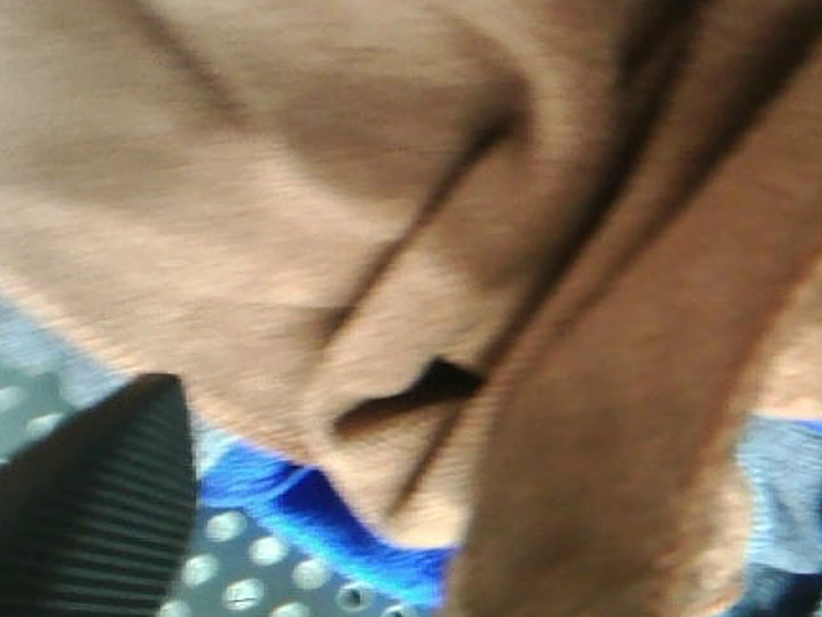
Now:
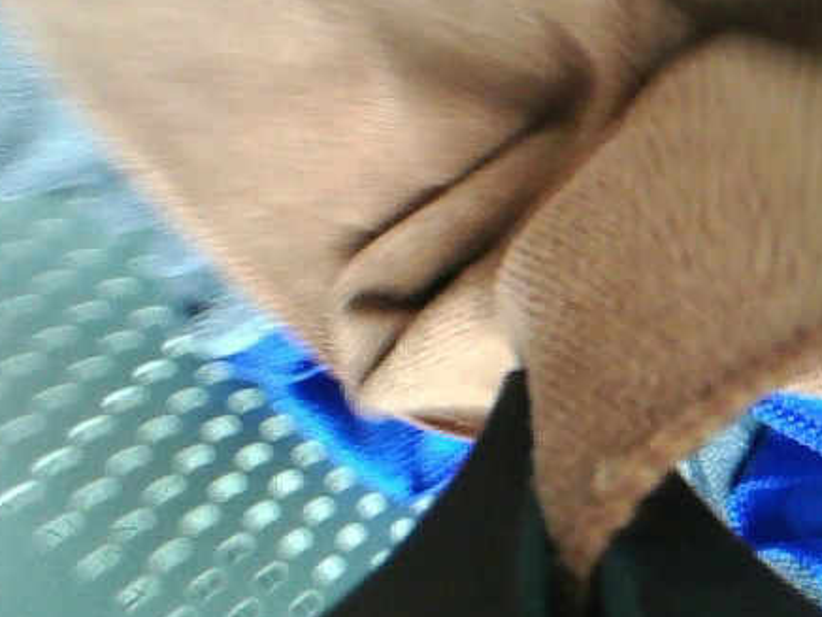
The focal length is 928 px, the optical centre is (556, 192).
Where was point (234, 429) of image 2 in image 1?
[215, 569]
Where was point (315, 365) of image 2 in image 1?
[292, 472]
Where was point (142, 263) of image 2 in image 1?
[69, 394]
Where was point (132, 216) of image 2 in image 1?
[38, 344]
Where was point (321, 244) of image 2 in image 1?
[262, 333]
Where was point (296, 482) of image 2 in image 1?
[303, 615]
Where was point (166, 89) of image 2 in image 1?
[12, 194]
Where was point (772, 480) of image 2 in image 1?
out of view
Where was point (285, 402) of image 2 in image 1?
[272, 521]
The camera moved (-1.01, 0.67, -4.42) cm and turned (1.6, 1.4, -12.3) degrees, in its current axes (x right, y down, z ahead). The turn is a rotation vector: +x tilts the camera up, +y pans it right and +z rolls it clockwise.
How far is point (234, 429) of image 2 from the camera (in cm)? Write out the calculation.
Same point in image 1: (215, 569)
Lens distortion: small
Without the rotation = (215, 569) rotated by (-1.6, -1.4, 12.3) degrees = (108, 518)
Parallax in x = 108 - 234 = -126 px
Pixels from centre = 108 - 556 = -448 px
Depth = (focal length * move right - pixels from centre * move ahead) / parallax = (928 * (-1.01) - (-448) * (-4.42)) / (-126) = (-937.28 - 1980.16) / (-126) = -2917.44 / (-126) = 23.2 cm
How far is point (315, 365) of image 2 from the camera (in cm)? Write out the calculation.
Same point in image 1: (292, 472)
Lens distortion: small
Without the rotation = (292, 472) rotated by (-1.6, -1.4, 12.3) degrees = (208, 436)
Parallax in x = 208 - 315 = -107 px
Pixels from centre = 208 - 556 = -348 px
Depth = (focal length * move right - pixels from centre * move ahead) / parallax = (928 * (-1.01) - (-348) * (-4.42)) / (-107) = (-937.28 - 1538.16) / (-107) = -2475.44 / (-107) = 23.1 cm
